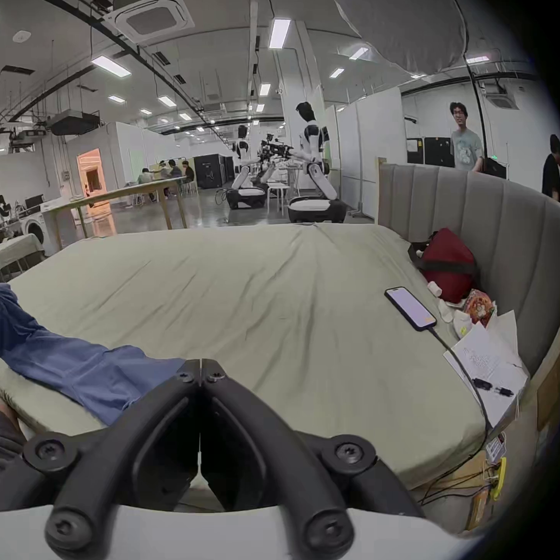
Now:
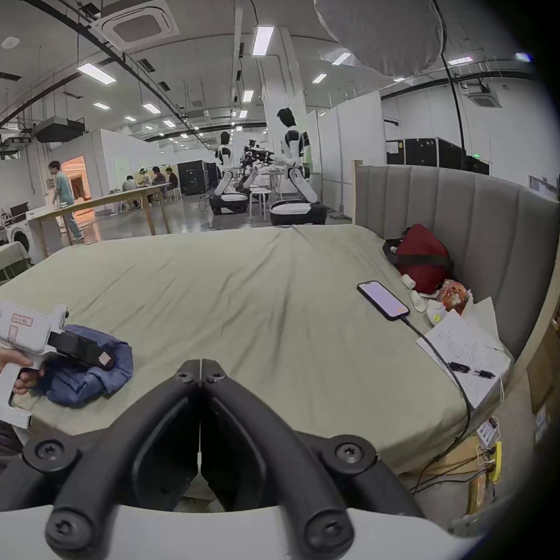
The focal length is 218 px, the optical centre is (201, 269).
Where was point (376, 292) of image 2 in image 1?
[404, 299]
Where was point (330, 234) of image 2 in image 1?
[354, 234]
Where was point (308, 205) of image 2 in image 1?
[327, 202]
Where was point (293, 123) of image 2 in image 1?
[312, 118]
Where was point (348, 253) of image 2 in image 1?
[373, 255]
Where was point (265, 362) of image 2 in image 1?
[292, 373]
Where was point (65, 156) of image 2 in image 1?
[81, 149]
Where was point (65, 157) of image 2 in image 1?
[80, 149]
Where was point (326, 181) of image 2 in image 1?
[345, 178]
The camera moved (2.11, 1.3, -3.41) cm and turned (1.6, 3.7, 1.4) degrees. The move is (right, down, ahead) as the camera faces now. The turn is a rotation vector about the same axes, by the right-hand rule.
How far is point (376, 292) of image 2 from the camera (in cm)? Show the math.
Same point in image 1: (404, 299)
Lens distortion: too large to triangulate
Depth ≈ 45.8 cm
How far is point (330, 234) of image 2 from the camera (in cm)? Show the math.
Same point in image 1: (354, 234)
Lens distortion: too large to triangulate
Depth ≈ 93.9 cm
